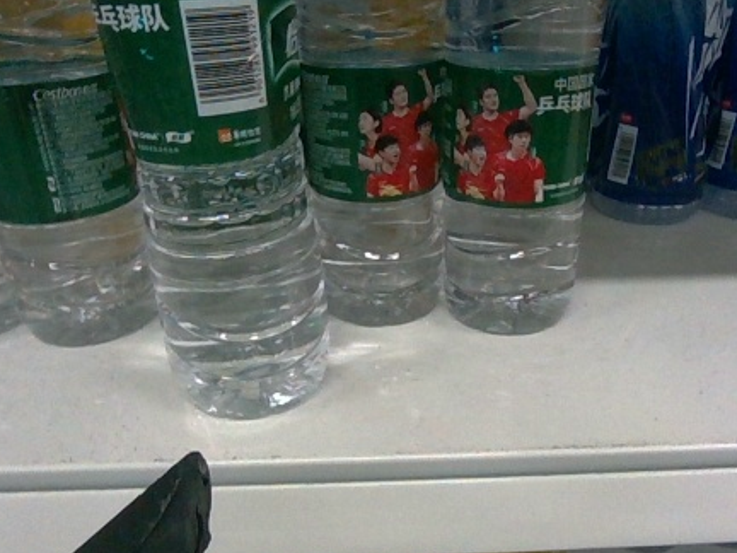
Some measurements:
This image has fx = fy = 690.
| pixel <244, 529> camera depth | 0.234 meters |
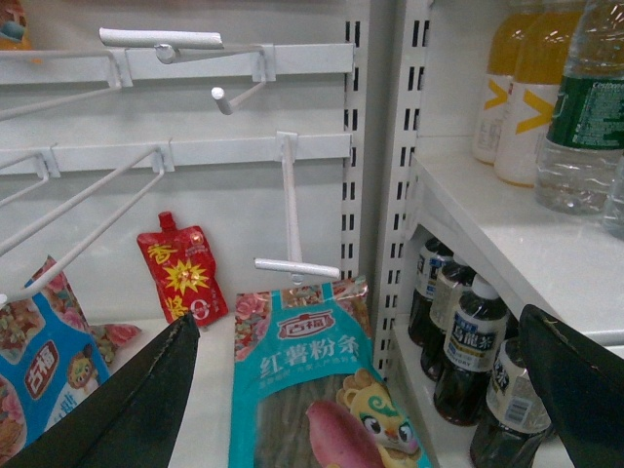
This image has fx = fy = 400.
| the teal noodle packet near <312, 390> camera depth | 0.426 meters |
